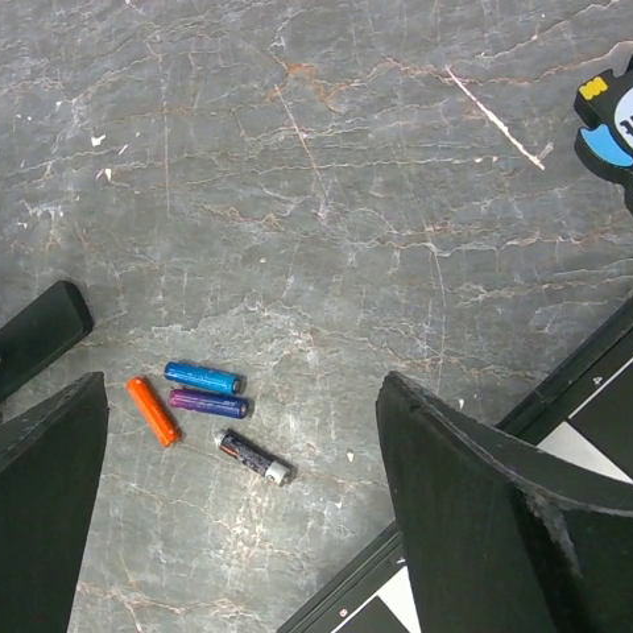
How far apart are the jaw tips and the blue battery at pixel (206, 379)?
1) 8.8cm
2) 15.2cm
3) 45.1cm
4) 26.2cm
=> 2
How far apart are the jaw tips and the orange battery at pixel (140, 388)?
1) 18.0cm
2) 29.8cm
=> 1
